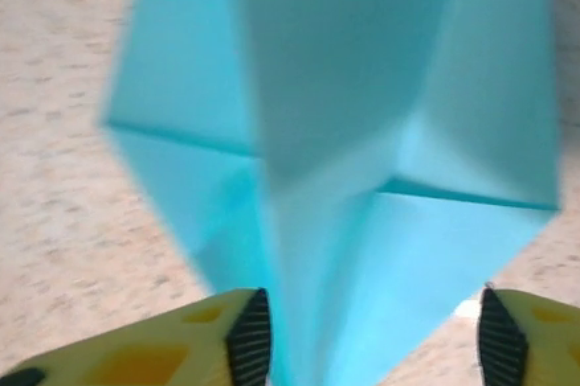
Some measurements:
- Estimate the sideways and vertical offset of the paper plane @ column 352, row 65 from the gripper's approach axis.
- Move the gripper 0.6 cm to the left and 2.5 cm up.
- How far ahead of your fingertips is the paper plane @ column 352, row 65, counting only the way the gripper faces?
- It's 6.2 cm.
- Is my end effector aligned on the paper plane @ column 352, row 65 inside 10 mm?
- No.
